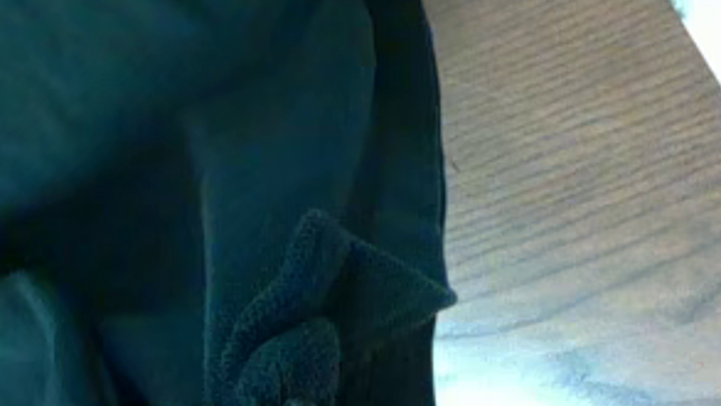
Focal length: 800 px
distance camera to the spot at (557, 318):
36.2 centimeters.
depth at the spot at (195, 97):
35.4 centimeters.
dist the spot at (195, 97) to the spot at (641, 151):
19.1 centimeters.
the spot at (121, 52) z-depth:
35.3 centimeters.
